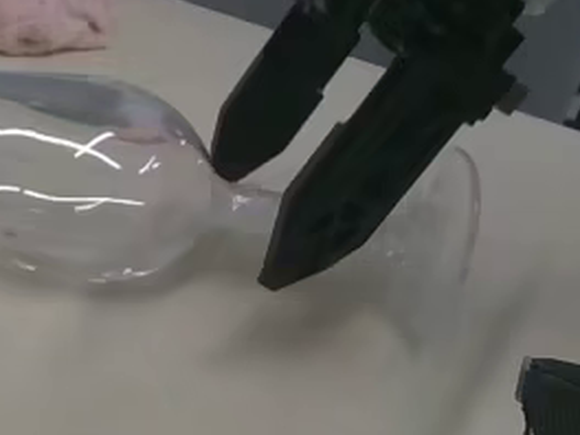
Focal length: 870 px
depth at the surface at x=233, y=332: 28.6 centimetres
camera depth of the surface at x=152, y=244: 29.1 centimetres
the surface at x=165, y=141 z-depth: 29.2 centimetres
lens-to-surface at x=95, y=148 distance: 28.3 centimetres
